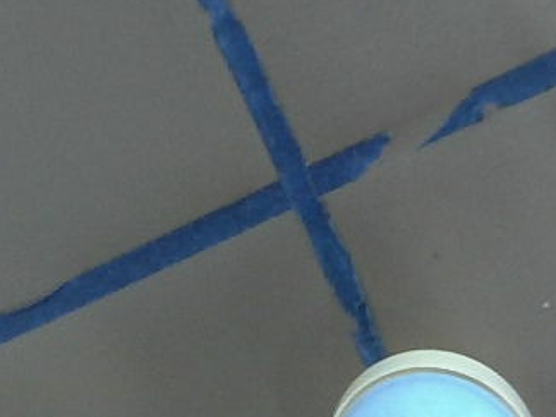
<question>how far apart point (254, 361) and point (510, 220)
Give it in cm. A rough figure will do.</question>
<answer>9 centimetres</answer>
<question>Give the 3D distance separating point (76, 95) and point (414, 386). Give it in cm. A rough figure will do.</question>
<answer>14 centimetres</answer>
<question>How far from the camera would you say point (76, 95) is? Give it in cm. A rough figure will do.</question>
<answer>26 centimetres</answer>
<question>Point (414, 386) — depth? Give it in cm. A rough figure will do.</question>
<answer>21 centimetres</answer>
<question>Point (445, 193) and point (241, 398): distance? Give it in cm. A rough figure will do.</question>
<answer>9 centimetres</answer>
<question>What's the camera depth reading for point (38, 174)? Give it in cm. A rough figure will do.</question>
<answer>26 centimetres</answer>
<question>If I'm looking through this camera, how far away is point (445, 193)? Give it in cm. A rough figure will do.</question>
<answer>24 centimetres</answer>
